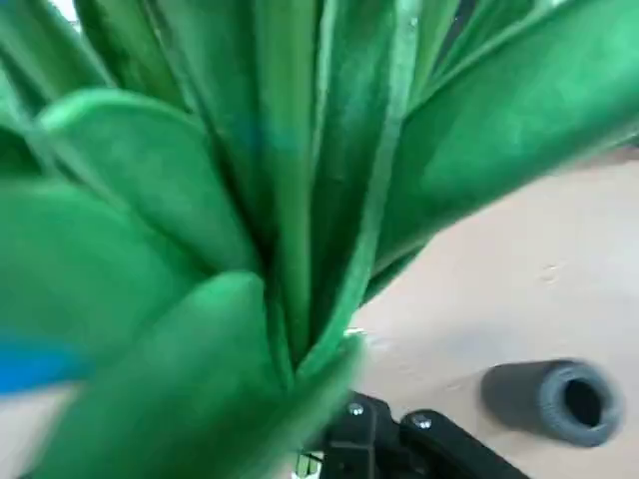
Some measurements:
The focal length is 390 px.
Query: What's the depth to the surface at (486, 280)? Tell me briefly.
Result: Estimated at 67.5cm.
Query: Work out how far the surface at (493, 327) is from the camera's viewpoint. Tell me briefly.
Result: 64.7cm, roughly.
Query: Can you tell how far the surface at (384, 300) is from the camera? Tell me briefly.
Result: I'd estimate 66.7cm.
Query: How much farther into the scene does the surface at (385, 362) lie than the surface at (534, 431)? Tell me briefly.
Result: Roughly 19.2cm.
Query: Measure how much further back the surface at (432, 398) is relative to the surface at (531, 393). Tell me briefly.
Result: Roughly 17.9cm farther from the camera.
Query: Using depth, how far is the surface at (531, 393) from the surface at (486, 280)? Tell me briefly.
Result: I'd say 26.9cm.
